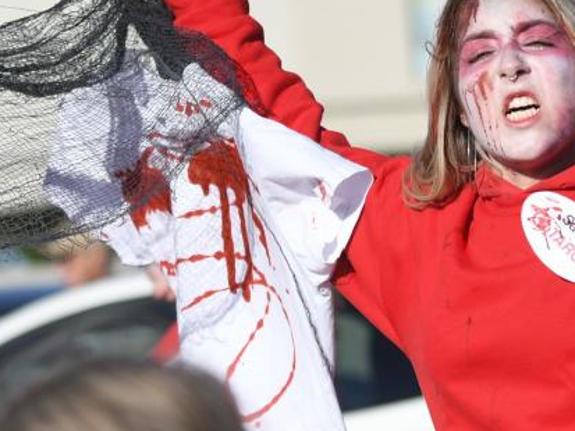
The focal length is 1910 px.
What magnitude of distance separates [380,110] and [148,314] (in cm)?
3702

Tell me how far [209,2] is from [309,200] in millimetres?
405

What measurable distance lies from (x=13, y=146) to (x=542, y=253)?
3.23 feet

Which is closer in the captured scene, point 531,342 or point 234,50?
point 531,342

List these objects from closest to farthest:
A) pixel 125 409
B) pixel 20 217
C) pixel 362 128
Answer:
pixel 125 409 → pixel 20 217 → pixel 362 128

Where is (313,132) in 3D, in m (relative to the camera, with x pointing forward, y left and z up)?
(3.42, -0.05, 0.15)

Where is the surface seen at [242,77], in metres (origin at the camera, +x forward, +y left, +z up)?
(3.42, 0.08, 0.25)

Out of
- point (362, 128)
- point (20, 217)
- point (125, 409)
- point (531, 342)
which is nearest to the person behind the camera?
point (125, 409)

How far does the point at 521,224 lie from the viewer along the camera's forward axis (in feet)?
9.67

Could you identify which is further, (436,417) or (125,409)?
(436,417)

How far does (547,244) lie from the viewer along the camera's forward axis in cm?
288

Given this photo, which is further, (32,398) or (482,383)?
(482,383)

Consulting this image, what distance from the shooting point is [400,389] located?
5.76 m

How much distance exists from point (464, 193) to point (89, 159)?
2.19ft

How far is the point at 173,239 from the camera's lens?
3.40 m

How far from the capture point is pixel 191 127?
334cm

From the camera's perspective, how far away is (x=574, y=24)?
311cm

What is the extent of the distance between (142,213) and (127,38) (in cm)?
31

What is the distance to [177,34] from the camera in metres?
3.38

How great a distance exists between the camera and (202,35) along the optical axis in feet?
11.1

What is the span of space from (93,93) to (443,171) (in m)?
0.64

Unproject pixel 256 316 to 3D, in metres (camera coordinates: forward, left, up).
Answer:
(3.33, 0.05, -0.17)

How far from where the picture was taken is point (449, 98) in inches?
128
